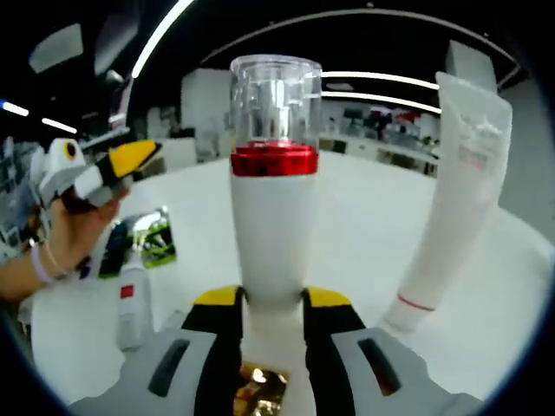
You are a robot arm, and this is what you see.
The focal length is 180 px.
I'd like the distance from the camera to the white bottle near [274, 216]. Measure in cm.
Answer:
7.4 cm
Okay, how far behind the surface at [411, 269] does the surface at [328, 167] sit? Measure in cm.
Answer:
50.2 cm
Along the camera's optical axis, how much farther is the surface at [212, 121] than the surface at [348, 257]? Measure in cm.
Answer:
382.1 cm
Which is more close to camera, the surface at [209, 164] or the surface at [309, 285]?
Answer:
The surface at [309, 285]
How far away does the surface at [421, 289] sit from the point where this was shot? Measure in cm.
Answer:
8.6 cm
